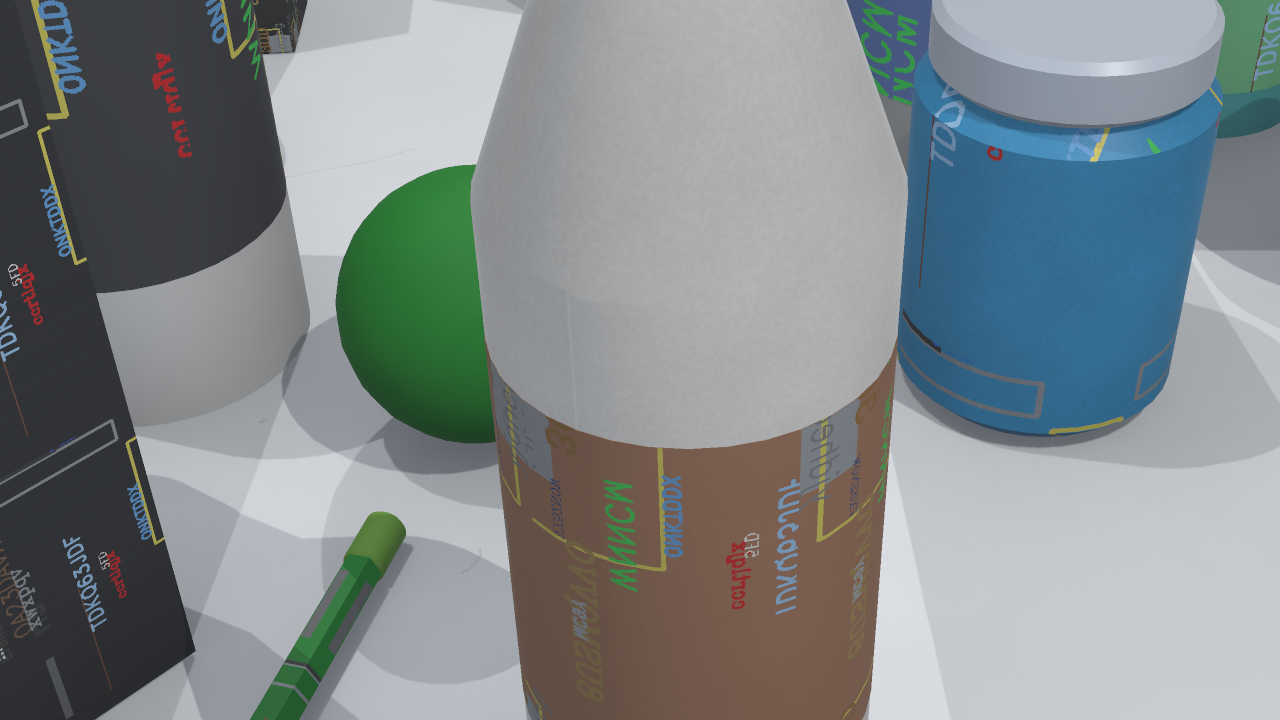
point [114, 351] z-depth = 398 millimetres
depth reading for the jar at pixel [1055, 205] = 353 millimetres
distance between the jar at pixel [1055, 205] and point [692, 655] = 153 millimetres
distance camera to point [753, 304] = 209 millimetres
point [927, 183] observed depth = 373 millimetres
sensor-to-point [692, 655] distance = 246 millimetres
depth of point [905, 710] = 334 millimetres
